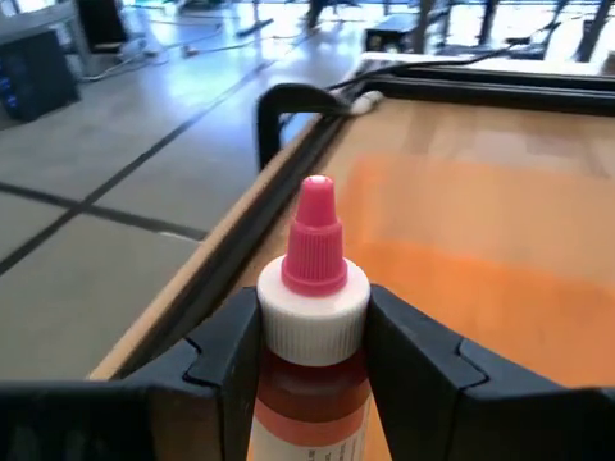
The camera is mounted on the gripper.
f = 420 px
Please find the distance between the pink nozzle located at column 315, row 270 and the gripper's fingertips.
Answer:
2.1cm
